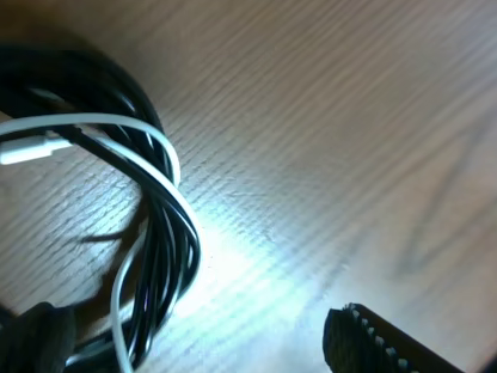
The separation between the fingertips and the white plug seen at (19, 151) measures 0.085 m.
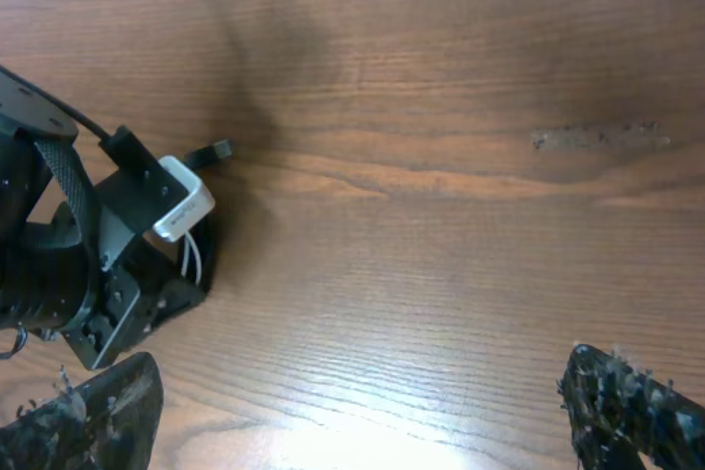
The separation between the fingertips and the white plug seen at (190, 211) measures 0.224 m.
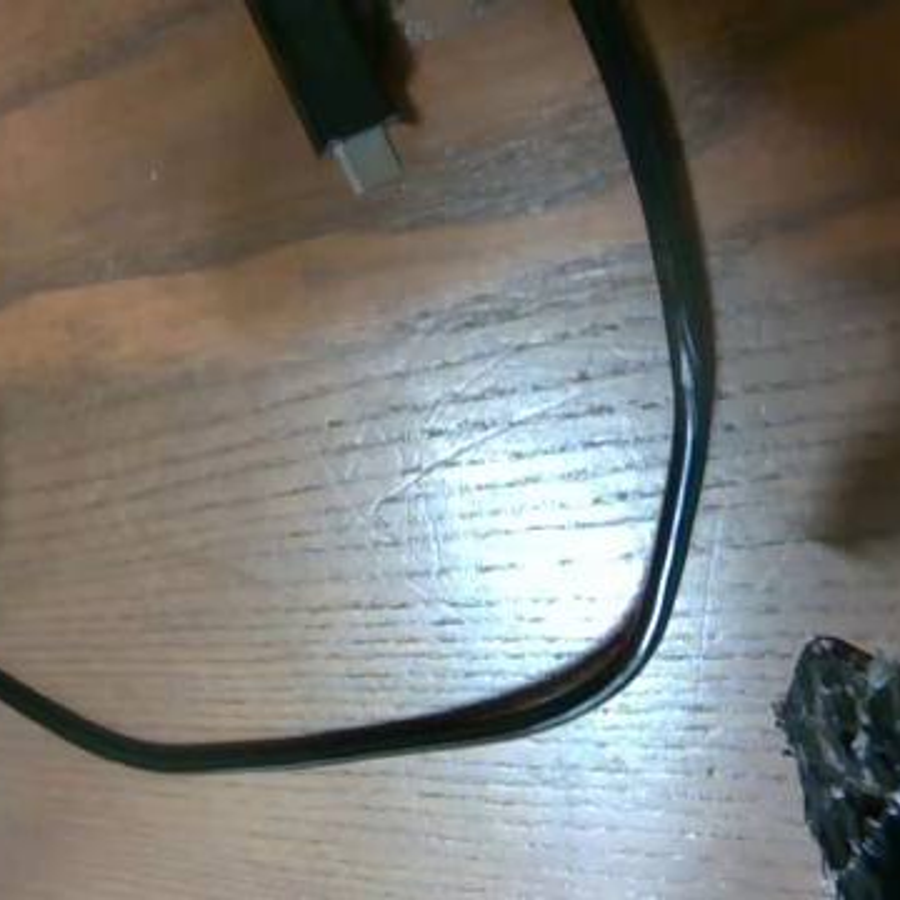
The separation between the fingertips and the black USB plug seen at (323, 48) measures 0.085 m.
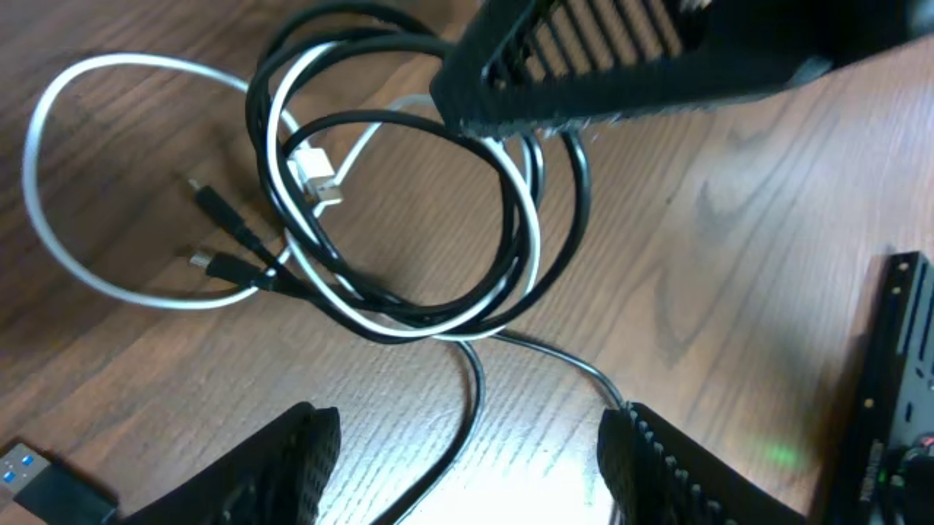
The separation between the fingertips and the black USB plug seen at (53, 493) measures 0.170 m.
